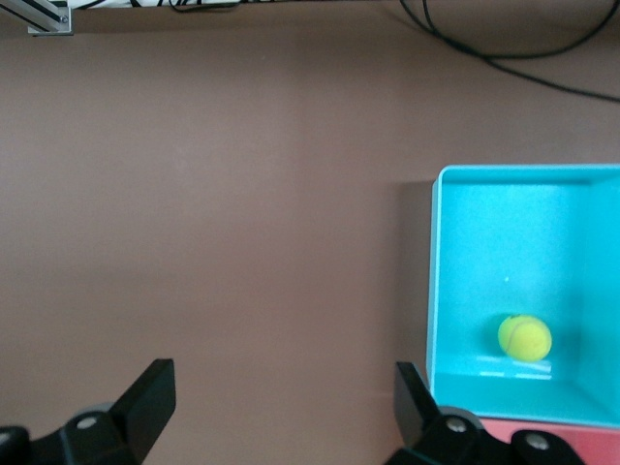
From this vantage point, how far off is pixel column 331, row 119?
57.9 centimeters
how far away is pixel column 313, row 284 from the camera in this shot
59.7 centimeters
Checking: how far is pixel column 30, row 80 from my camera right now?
64.9 centimeters
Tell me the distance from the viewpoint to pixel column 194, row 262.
62.4 centimeters
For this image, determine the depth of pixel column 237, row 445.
63.0 centimeters
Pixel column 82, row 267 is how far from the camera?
65.4 centimeters
